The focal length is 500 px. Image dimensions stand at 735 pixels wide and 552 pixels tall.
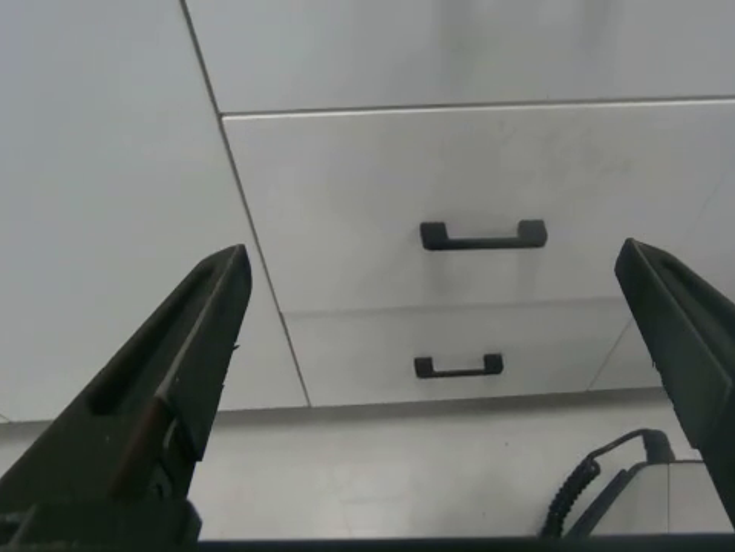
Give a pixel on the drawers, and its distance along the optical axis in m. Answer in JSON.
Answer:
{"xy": [495, 183], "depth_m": 0.347}

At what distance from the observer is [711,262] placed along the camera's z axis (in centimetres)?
41.8

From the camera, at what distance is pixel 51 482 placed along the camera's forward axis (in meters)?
0.072

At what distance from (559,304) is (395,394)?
0.222 meters

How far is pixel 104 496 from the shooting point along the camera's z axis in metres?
0.069

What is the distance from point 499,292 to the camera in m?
0.443

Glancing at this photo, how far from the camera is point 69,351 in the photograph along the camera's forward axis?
1.584 feet

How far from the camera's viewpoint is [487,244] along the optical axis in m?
0.379

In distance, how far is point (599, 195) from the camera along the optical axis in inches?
14.14

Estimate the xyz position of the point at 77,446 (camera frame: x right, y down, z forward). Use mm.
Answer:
(-44, 26, 77)

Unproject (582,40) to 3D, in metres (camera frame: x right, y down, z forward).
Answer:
(0.121, -0.132, 0.272)

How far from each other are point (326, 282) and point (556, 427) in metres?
0.450

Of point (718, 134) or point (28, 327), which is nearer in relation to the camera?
point (718, 134)

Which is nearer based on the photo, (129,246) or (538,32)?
(538,32)

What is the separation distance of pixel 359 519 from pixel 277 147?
50.2 centimetres

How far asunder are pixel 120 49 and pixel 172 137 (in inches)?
2.18

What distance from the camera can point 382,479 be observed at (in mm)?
660

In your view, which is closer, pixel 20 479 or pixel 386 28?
pixel 20 479
